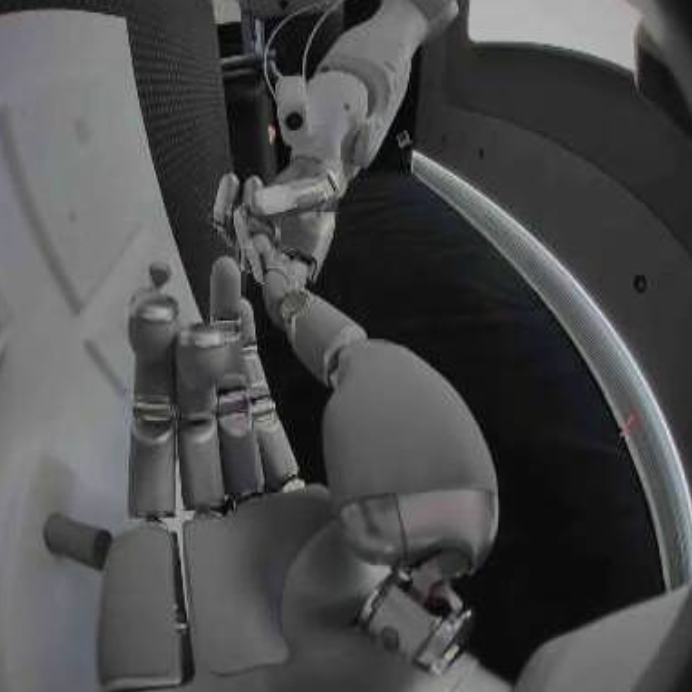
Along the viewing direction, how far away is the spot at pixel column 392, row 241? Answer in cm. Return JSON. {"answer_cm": 138.8}
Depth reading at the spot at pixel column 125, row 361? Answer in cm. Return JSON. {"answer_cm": 13.9}
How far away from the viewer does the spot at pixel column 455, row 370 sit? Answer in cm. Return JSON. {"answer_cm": 86.3}
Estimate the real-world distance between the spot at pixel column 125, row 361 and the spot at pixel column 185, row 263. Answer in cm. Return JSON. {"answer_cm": 17.7}
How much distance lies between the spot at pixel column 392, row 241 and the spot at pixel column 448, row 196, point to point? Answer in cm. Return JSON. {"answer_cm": 103.9}
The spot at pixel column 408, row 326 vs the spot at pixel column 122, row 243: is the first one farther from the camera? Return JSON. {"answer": true}
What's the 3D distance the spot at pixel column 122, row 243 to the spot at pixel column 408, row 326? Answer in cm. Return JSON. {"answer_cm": 94.7}
